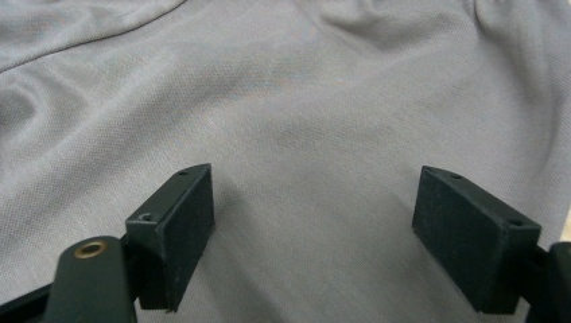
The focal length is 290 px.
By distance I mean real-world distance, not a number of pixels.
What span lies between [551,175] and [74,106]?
20.0cm

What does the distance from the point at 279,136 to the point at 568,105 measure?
0.419ft

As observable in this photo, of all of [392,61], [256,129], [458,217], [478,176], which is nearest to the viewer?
[458,217]

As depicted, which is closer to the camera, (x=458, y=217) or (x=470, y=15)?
(x=458, y=217)

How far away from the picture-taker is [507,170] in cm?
10.5

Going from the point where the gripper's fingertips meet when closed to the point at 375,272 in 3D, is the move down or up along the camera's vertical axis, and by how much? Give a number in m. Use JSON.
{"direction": "down", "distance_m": 0.026}

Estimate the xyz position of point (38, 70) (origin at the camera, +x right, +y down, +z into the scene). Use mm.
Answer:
(-119, -45, 140)

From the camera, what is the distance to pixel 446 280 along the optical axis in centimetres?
8.8

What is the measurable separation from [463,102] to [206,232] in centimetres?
12.6

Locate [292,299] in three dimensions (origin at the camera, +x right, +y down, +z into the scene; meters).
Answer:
(0.003, 0.042, 0.088)

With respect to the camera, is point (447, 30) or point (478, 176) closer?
point (478, 176)

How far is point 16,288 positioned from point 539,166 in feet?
0.62

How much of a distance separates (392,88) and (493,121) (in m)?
0.05

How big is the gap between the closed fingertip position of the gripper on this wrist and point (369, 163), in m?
0.03

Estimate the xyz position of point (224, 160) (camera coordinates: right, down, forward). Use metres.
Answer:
(-0.021, -0.001, 0.103)

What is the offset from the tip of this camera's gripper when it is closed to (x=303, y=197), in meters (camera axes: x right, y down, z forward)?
(-0.001, 0.006, 0.005)

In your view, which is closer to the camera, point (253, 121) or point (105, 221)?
point (105, 221)

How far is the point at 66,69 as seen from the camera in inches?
5.47

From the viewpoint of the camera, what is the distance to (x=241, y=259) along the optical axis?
0.09 m

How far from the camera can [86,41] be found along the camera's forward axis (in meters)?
0.15

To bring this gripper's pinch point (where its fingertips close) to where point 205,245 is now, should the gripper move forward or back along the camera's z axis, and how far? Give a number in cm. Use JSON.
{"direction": "back", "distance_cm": 2.4}

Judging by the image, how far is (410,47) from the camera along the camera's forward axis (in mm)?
150

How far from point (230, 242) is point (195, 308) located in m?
0.02

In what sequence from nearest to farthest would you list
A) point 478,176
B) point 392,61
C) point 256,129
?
point 478,176
point 256,129
point 392,61

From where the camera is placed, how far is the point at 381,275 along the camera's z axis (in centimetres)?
8.9

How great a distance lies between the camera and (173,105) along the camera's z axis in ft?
0.43

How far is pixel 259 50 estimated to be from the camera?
0.14m
